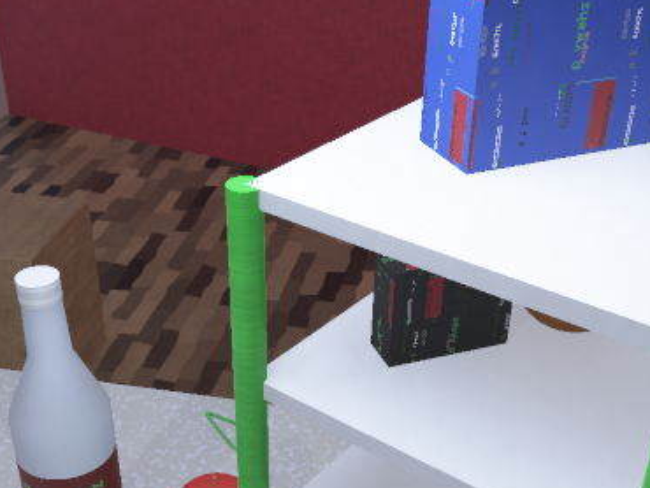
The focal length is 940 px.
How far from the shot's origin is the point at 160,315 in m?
2.557

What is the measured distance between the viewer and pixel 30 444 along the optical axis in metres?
0.660

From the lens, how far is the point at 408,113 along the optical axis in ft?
2.038

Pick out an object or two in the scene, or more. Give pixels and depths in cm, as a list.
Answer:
- box (431, 315): 58.4 cm

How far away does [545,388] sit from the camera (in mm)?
576

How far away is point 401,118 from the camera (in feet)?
2.010

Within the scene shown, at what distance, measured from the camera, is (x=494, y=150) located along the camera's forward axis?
534 mm

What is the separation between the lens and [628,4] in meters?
0.527

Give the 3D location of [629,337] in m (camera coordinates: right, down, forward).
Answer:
(0.131, 0.041, 0.407)

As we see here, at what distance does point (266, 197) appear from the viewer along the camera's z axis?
51.3cm
